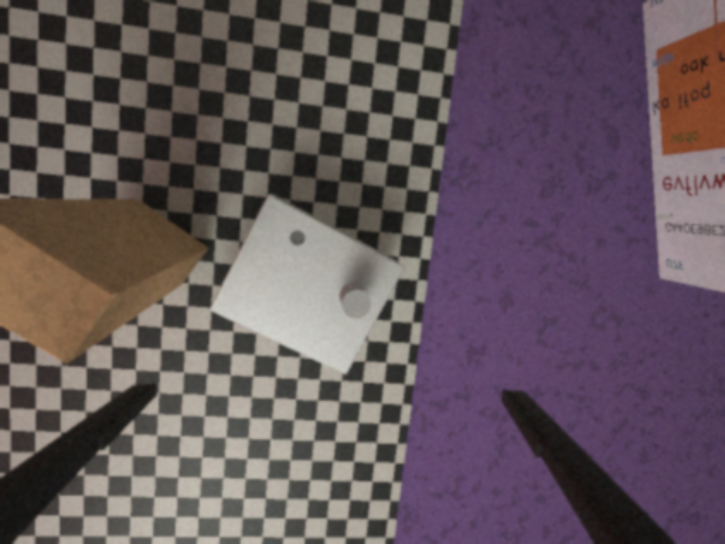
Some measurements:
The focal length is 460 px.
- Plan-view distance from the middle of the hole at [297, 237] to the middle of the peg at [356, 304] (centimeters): 3.4
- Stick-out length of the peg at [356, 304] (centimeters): 1.6
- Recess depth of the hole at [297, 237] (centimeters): 0.5
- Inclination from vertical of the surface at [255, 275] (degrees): 90
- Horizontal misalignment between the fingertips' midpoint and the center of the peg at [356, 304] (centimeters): 2.3
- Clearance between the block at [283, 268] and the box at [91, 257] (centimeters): 1.6
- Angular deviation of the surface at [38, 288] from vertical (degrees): 90
